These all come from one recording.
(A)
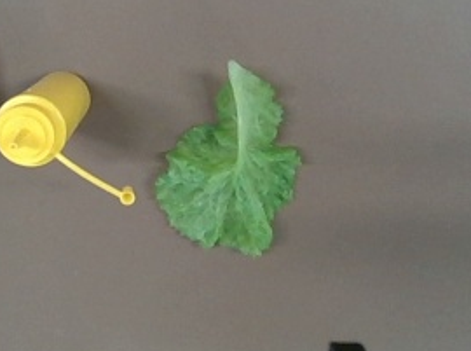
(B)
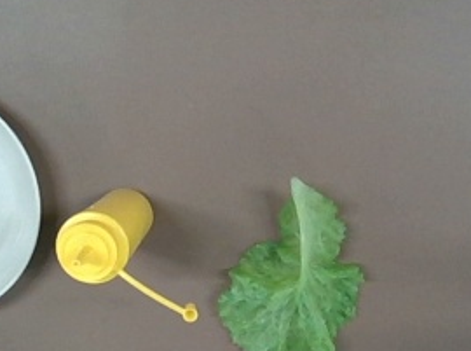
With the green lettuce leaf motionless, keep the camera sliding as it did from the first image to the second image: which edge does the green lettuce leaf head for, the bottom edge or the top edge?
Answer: The bottom edge.
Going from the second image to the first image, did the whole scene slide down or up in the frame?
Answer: Up.
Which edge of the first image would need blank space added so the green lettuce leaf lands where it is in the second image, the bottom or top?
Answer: Top.
